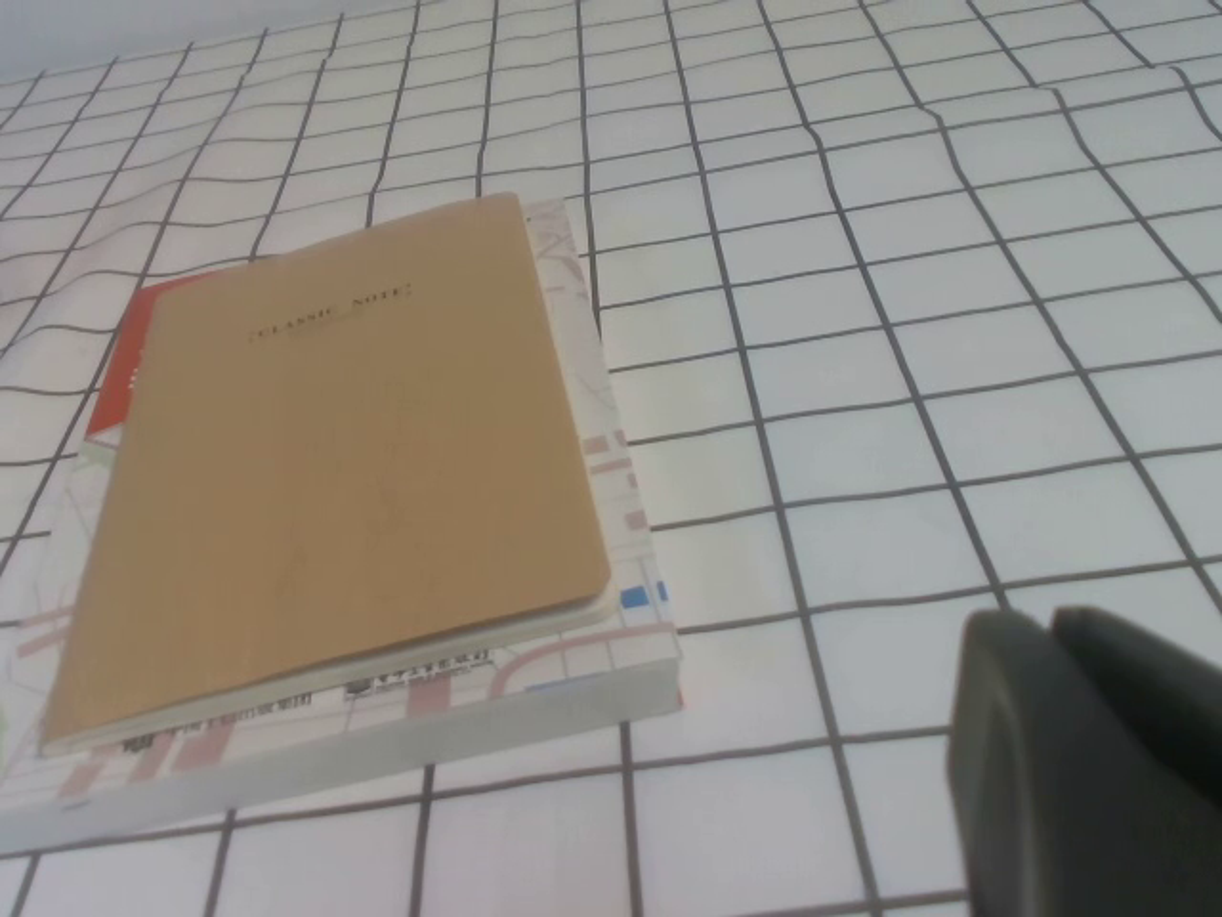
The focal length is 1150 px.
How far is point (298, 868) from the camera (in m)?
0.266
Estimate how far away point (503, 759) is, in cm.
27.6
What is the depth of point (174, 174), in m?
0.570
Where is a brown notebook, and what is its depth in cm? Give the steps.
Pixel: (350, 482)
Edge pixels: (101, 519), (566, 401)
Size in the image = sqrt((566 - 101)^2 + (519 - 401)^2) = 480 px
Actual size ≈ 14.0 cm
Distance from the camera = focal length * actual size / size in the image = 1150 * 14.0 / 480 = 33.5 cm
